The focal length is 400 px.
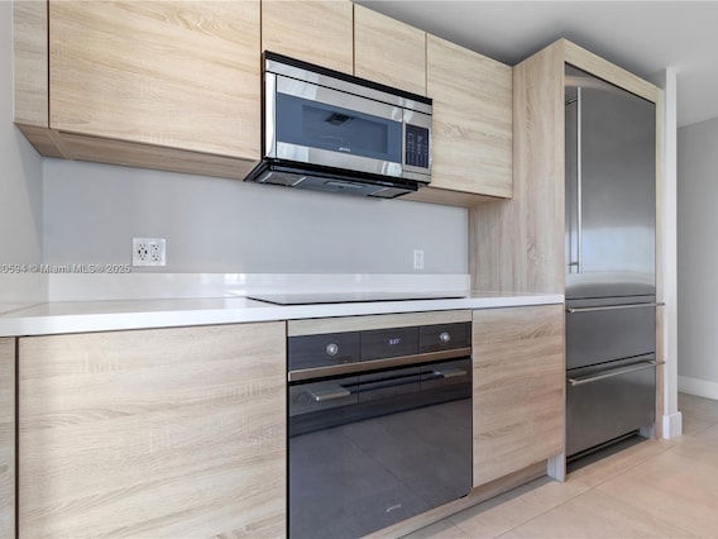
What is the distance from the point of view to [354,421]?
51.1 inches

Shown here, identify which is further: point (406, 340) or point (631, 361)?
point (631, 361)

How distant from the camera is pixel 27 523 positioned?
93 centimetres

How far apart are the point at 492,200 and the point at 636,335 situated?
1113 mm

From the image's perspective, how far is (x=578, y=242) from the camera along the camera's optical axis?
1.94 m

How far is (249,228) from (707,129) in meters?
3.69

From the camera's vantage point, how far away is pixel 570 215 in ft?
6.31

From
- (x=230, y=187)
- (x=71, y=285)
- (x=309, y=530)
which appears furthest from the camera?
(x=230, y=187)

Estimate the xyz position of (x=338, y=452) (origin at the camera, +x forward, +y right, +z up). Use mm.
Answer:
(1275, -65, -583)

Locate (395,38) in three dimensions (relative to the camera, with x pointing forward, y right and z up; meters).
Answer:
(1.72, 0.16, 1.00)

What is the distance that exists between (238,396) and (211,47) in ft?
3.77

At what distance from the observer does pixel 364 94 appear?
1639 mm

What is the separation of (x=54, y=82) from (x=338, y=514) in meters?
1.57

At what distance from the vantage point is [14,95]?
3.83ft

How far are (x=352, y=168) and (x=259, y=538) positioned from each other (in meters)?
1.31

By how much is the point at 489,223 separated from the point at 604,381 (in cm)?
102

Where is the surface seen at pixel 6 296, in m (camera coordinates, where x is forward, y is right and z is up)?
(1.10, -0.94, -0.07)

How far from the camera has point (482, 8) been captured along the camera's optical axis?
180 centimetres

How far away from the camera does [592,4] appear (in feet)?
5.84

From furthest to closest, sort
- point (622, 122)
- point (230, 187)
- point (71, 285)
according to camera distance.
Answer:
point (622, 122)
point (230, 187)
point (71, 285)

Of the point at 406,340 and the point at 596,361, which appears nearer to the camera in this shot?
the point at 406,340

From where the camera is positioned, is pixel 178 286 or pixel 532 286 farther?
pixel 532 286

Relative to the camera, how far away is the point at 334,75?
1575mm
